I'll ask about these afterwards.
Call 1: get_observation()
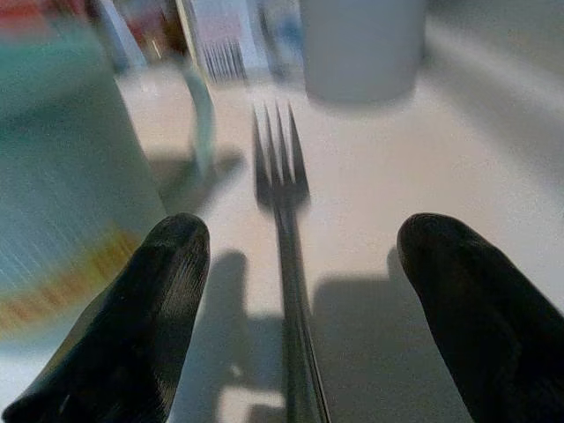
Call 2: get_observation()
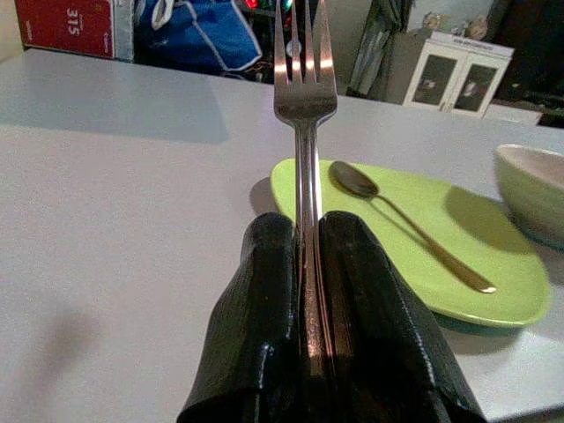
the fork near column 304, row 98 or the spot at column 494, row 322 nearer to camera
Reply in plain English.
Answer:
Between the fork near column 304, row 98 and the spot at column 494, row 322, the lens is nearest to the fork near column 304, row 98.
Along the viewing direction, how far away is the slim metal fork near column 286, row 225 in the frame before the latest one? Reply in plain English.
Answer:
Relative to the camera, the slim metal fork near column 286, row 225 in the frame before the latest one sits at a depth of 0.159 metres.
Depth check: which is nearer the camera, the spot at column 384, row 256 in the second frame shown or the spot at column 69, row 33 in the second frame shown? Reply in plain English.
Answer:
Of the two, the spot at column 384, row 256 in the second frame shown and the spot at column 69, row 33 in the second frame shown, the one nearest the camera is the spot at column 384, row 256 in the second frame shown.
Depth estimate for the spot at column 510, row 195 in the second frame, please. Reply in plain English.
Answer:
The distance between the lens and the spot at column 510, row 195 in the second frame is 0.341 metres.
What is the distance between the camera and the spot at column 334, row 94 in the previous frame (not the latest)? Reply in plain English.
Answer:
From the lens, the spot at column 334, row 94 in the previous frame (not the latest) is about 0.223 metres away.
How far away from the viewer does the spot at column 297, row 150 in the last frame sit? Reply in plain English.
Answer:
The range from the camera to the spot at column 297, row 150 in the last frame is 0.124 metres.
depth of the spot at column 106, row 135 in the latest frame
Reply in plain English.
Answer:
The distance between the camera and the spot at column 106, row 135 in the latest frame comes out to 0.355 metres.
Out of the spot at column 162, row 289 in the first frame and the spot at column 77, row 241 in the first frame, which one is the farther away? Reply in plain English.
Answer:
For the spot at column 162, row 289 in the first frame versus the spot at column 77, row 241 in the first frame, the deeper object is the spot at column 77, row 241 in the first frame.
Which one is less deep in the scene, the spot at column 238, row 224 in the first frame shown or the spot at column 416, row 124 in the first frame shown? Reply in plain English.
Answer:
Between the spot at column 238, row 224 in the first frame shown and the spot at column 416, row 124 in the first frame shown, the one more in the foreground is the spot at column 238, row 224 in the first frame shown.
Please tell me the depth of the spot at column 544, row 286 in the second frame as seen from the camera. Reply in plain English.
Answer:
The spot at column 544, row 286 in the second frame is at a depth of 0.248 metres.
